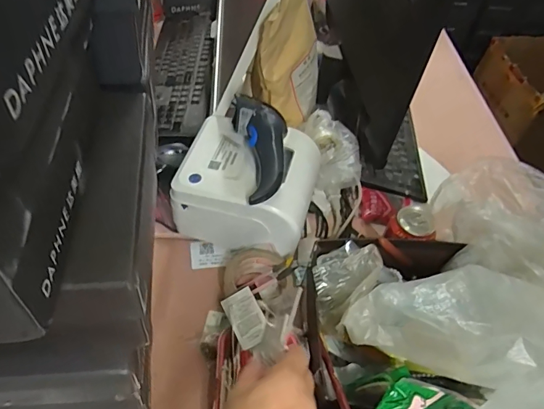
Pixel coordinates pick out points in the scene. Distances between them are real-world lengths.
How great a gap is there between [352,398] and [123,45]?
398 mm

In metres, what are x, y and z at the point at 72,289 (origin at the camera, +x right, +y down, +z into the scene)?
(-0.102, 0.043, 0.213)

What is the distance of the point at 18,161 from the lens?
0.451 ft

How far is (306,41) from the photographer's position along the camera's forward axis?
70.9 cm

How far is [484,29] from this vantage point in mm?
1654

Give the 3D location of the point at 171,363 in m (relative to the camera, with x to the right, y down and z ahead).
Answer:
(-0.132, 0.207, 0.548)

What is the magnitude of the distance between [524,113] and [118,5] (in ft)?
5.005

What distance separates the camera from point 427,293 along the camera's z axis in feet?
1.430

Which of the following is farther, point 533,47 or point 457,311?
point 533,47

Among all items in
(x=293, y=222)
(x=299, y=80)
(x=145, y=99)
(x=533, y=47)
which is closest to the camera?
(x=145, y=99)

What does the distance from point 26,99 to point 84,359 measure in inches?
7.93

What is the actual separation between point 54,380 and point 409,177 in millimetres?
669

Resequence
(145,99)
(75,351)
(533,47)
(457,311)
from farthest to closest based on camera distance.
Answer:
1. (533,47)
2. (457,311)
3. (145,99)
4. (75,351)

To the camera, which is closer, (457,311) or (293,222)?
(457,311)

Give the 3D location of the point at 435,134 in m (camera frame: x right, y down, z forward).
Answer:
(0.367, -0.157, 0.995)

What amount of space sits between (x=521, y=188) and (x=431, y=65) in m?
0.477

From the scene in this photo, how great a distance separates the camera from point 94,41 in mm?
287

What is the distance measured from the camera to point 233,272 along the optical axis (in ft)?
2.117

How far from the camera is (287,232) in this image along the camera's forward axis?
603mm

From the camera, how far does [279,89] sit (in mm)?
691

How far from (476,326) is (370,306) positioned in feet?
0.337

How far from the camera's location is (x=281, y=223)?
594mm

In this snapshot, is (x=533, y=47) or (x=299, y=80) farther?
(x=533, y=47)
